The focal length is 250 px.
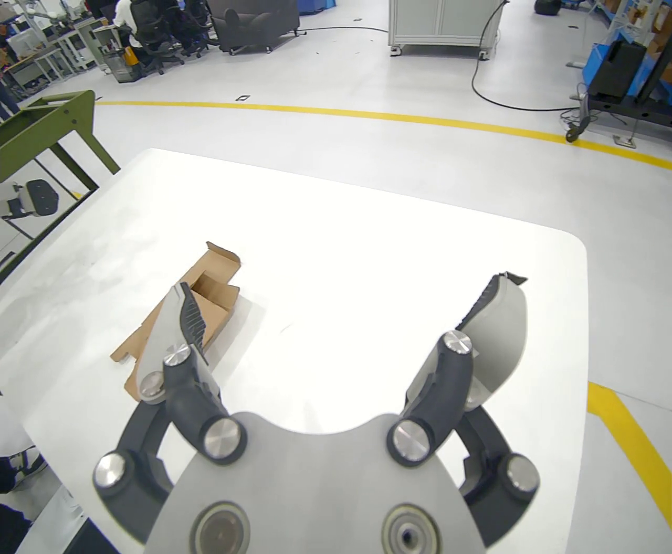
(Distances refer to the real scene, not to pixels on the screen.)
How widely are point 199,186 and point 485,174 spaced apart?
4.594 ft

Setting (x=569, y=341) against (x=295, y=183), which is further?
(x=295, y=183)

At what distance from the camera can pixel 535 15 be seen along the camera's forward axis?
2.922 m

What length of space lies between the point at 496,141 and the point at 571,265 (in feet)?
4.994

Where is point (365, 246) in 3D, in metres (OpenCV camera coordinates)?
(0.054, -0.030, 0.401)

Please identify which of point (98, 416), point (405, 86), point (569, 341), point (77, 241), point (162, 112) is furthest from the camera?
point (162, 112)

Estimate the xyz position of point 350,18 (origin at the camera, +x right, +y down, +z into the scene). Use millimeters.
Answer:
(294, -3615, 3473)

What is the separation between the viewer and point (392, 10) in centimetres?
218.0

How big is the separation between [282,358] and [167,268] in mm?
276

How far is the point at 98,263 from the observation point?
1.526 feet

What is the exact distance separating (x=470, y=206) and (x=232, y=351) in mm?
1257

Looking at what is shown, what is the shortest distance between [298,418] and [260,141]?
1.935 meters

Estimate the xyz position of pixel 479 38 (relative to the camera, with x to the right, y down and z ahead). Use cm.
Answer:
(132.8, -202.7, 207.5)

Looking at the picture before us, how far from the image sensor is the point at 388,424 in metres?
0.061

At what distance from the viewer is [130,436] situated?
0.066 m

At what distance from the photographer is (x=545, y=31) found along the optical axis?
2521 millimetres

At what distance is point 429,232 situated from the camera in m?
0.397

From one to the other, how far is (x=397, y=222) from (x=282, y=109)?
2.110 metres

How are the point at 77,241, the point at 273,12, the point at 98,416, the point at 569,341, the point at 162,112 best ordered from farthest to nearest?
the point at 273,12 → the point at 162,112 → the point at 77,241 → the point at 98,416 → the point at 569,341

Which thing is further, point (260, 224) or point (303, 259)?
point (260, 224)

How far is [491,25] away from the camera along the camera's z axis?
6.485 ft

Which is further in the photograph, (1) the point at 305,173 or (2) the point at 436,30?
(2) the point at 436,30

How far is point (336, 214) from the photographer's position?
448 mm
